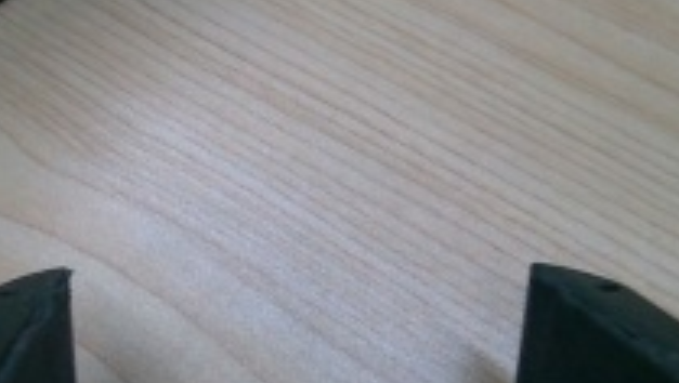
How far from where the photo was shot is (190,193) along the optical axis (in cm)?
12.3

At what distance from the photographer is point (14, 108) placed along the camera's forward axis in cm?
13.0

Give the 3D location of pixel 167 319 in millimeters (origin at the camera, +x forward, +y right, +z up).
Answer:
(108, -27, -20)

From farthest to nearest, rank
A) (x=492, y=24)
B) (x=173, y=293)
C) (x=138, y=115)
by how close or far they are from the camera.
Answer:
(x=492, y=24)
(x=138, y=115)
(x=173, y=293)

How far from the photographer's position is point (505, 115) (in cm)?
14.2

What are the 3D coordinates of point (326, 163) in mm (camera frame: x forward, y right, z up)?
(130, -3, 5)

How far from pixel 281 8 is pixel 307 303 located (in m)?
0.07

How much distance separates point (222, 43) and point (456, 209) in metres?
0.06

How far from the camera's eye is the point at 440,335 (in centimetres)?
11.2

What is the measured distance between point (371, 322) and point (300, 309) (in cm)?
1.1

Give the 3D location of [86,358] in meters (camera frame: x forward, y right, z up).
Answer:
(0.102, -0.039, -0.026)

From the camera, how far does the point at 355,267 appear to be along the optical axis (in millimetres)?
118

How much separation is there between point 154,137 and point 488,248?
6.3 cm

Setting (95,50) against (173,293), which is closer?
(173,293)

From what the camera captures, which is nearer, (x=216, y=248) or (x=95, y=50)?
(x=216, y=248)

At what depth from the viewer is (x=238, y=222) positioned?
12.0cm

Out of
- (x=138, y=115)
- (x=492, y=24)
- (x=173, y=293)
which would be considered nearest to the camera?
(x=173, y=293)

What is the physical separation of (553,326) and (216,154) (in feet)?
0.22

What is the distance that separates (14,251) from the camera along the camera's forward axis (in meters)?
0.11

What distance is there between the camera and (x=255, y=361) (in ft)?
0.35

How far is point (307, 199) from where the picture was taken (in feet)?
0.41

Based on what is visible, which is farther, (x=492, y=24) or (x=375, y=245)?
(x=492, y=24)
